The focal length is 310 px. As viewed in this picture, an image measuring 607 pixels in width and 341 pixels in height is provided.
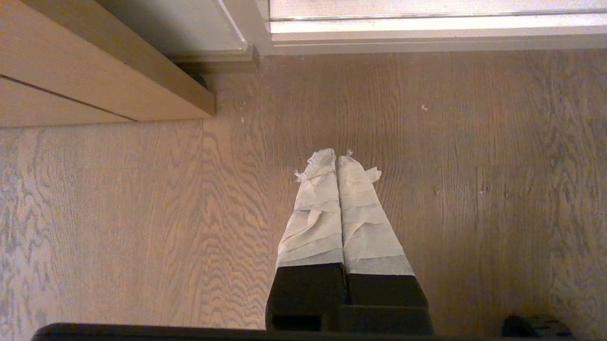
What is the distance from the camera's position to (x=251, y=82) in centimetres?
59.1

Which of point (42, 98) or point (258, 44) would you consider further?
point (258, 44)

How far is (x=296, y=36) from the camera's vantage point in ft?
1.753

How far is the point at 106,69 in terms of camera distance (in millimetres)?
330

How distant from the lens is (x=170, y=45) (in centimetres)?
50.1

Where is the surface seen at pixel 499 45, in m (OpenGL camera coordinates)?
(0.352, 0.233, -0.549)

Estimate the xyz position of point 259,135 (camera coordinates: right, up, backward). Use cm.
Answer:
(-8.5, 7.5, -58.7)

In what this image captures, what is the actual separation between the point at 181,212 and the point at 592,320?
0.773 metres

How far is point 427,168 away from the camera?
22.32 inches

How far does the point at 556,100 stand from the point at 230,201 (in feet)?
2.074

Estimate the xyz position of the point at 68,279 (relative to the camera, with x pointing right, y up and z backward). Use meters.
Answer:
(-0.468, -0.208, -0.605)

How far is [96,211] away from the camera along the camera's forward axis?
1.978 ft

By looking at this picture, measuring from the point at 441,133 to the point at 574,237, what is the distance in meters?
0.301

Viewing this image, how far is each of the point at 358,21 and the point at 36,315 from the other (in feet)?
2.728

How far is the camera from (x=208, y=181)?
0.590 metres

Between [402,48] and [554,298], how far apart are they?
52.9cm

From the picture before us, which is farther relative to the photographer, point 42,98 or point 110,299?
point 110,299

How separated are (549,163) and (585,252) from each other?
170mm

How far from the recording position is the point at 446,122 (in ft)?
1.861

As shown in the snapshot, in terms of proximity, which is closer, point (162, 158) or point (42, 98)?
point (42, 98)

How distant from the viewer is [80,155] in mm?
607
